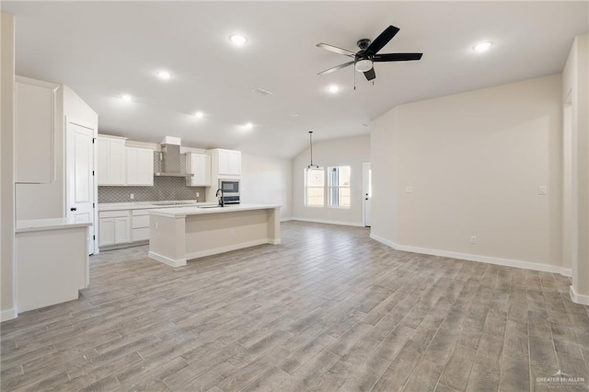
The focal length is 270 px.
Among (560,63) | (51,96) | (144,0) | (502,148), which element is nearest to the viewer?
(144,0)

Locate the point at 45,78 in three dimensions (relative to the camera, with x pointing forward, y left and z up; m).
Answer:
(3.99, 3.75, 1.77)

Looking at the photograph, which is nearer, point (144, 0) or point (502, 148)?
point (144, 0)

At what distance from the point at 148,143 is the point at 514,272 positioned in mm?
8164

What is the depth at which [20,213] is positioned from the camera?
3820 millimetres

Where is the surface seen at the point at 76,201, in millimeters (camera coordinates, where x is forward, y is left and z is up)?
(4676, 3839, -89)

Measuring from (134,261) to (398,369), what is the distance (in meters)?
4.50

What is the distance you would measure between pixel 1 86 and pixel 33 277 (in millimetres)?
1902

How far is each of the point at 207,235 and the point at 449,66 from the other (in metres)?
4.74

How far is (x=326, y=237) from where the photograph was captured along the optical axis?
6945 millimetres

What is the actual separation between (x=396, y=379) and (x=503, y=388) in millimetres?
670

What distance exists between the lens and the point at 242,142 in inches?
332

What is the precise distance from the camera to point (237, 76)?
401cm

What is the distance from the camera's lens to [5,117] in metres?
2.50

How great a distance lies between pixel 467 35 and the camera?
2.91m

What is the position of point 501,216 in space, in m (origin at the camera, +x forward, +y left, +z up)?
(4.43, -3.46, -0.35)

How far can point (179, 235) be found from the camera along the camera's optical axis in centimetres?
432

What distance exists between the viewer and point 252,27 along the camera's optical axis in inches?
108

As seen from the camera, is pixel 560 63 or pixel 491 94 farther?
pixel 491 94

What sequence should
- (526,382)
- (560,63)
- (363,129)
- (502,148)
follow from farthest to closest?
(363,129) → (502,148) → (560,63) → (526,382)

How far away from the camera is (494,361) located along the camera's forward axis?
198cm

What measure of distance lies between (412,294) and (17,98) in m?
4.81

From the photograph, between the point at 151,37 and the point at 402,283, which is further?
the point at 402,283
